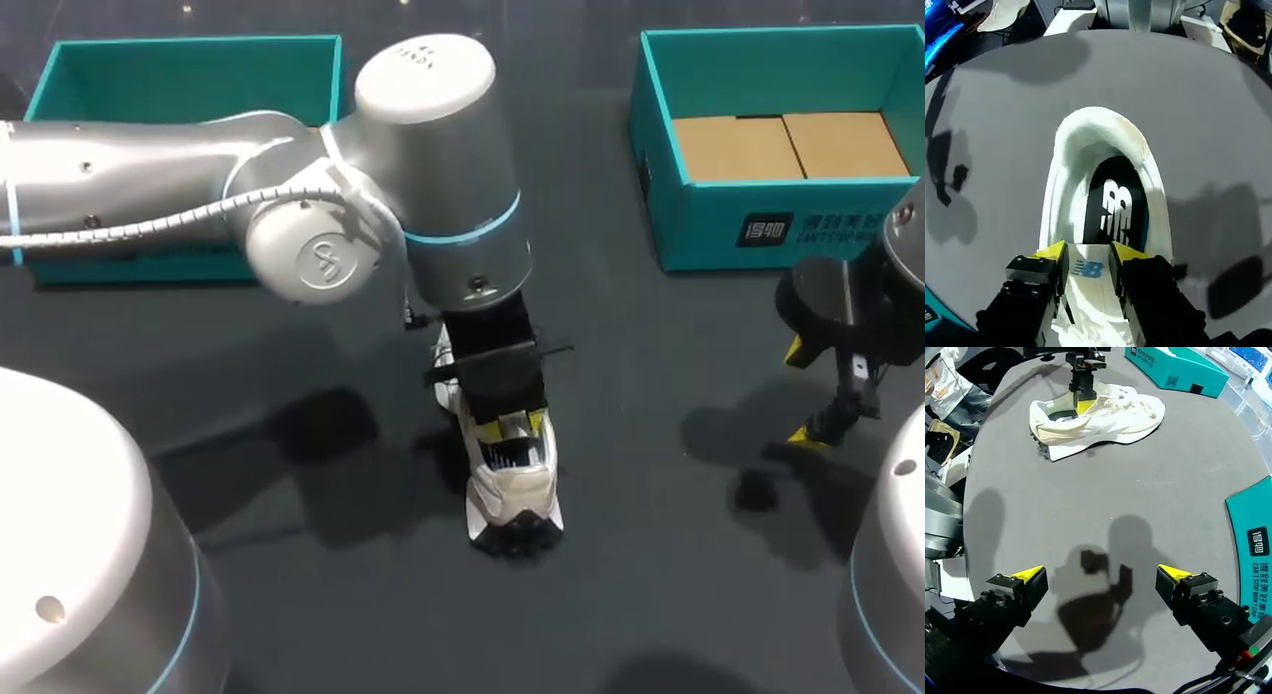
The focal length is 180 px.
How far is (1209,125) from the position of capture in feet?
0.62

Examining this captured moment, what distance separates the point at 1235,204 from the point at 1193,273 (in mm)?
99

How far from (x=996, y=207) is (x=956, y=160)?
13.5cm

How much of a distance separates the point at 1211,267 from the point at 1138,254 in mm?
148

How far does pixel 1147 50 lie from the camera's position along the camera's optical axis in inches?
8.82

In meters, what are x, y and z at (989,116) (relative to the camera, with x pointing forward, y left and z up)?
(0.240, 0.181, 0.097)

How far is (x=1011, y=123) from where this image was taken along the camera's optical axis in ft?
0.75

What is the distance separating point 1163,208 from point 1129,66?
0.721 feet

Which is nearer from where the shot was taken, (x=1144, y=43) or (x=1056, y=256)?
(x=1056, y=256)

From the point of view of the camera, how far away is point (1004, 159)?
0.22m

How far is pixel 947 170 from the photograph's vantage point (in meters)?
0.24

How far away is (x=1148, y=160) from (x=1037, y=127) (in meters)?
0.18

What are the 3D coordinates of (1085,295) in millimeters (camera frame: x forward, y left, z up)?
(117, 10, -99)

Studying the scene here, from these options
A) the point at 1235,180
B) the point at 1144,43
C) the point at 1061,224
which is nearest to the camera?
the point at 1061,224

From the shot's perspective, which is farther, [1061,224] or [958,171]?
[958,171]

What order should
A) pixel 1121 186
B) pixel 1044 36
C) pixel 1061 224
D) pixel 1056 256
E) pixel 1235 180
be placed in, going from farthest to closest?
pixel 1044 36 → pixel 1235 180 → pixel 1121 186 → pixel 1061 224 → pixel 1056 256

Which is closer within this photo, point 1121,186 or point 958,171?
point 1121,186

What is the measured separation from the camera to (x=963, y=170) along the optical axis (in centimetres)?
22.9

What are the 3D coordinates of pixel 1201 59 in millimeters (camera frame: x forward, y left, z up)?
(210, -172, 193)

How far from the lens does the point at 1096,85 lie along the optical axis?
0.22 meters

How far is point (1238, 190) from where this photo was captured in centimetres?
16.8

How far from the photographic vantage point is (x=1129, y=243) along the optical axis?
13.1 cm

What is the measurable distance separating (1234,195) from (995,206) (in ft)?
1.03
